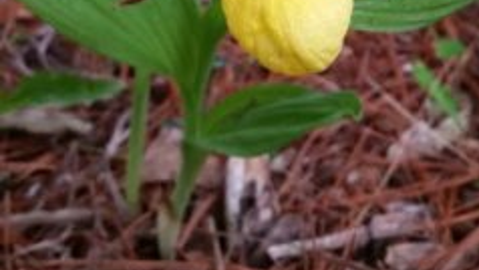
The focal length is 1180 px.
Estimate depth: the green plant stem @ (137, 136). I need it in m.
The z-distance from the camera to the green plant stem @ (137, 136) is 0.379 meters.
